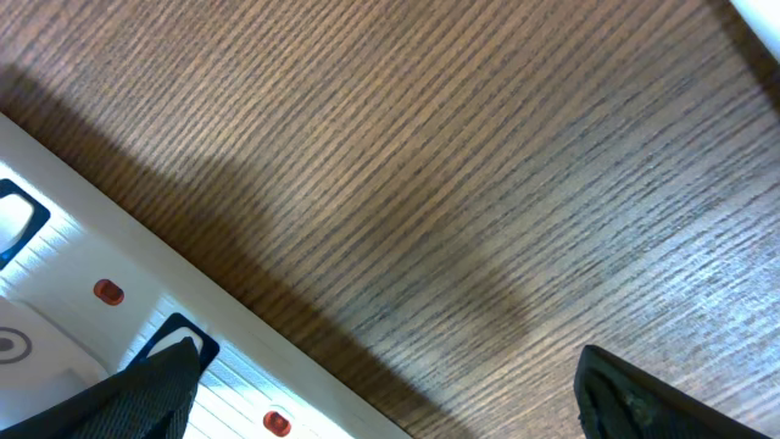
What's the sideways correction so the jaws line up with the white power strip at (93,245)?
A. right: 7.8 centimetres B. left: 7.8 centimetres
Answer:
B
Could you estimate how far the white power strip at (93,245) is from the camera?
A. 7.0 centimetres B. 10.4 centimetres C. 15.6 centimetres
Answer:
B
